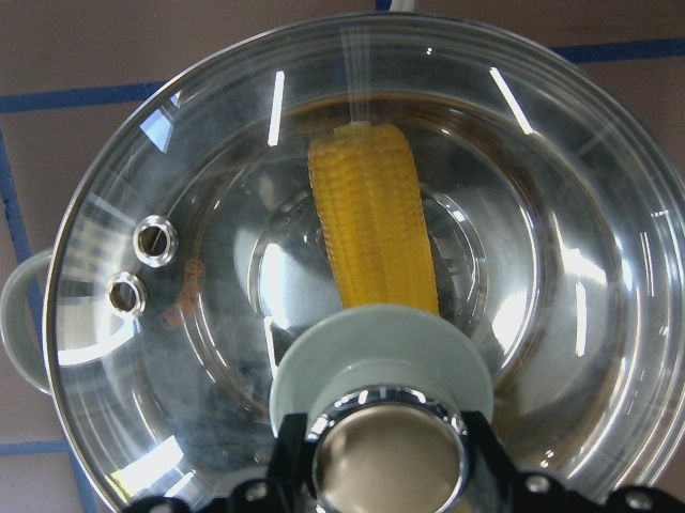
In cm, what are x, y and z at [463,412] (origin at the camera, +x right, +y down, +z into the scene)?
(3.4, 4.7, 14.5)

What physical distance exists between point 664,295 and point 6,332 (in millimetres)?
266

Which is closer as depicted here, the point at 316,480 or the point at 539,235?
the point at 316,480

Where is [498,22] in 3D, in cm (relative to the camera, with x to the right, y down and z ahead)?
(8.6, -13.3, 28.4)

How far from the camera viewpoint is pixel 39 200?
0.309 meters

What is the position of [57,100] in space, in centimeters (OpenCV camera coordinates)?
(-17.3, -9.1, 29.3)

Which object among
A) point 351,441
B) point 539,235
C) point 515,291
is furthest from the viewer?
point 515,291

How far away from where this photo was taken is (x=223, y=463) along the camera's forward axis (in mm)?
223

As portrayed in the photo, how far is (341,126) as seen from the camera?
208mm

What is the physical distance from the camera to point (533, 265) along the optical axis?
25.7 centimetres

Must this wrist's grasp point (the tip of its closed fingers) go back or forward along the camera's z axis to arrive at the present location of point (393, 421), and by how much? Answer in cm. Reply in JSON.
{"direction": "back", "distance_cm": 3.6}

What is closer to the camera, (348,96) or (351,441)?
(351,441)

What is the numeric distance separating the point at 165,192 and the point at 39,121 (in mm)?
175

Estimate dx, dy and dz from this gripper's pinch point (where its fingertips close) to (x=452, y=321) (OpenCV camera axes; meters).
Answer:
(0.050, -0.020, 0.130)

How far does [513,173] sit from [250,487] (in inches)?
7.29

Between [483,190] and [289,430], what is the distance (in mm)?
167

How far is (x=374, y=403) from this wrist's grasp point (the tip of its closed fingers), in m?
0.042

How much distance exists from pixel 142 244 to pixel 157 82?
147 millimetres

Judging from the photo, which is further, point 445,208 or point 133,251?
point 445,208

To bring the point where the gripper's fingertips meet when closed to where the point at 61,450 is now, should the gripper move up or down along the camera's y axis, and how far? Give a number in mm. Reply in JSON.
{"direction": "down", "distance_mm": 84}

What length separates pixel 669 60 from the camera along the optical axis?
29.0 cm

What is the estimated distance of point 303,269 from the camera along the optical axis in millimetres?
281

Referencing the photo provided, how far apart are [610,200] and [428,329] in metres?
0.105

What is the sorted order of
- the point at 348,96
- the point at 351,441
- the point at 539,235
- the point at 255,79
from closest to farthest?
the point at 351,441 < the point at 255,79 < the point at 348,96 < the point at 539,235

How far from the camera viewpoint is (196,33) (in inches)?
11.16

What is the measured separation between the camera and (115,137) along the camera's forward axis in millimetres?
159

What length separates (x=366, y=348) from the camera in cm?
14.3
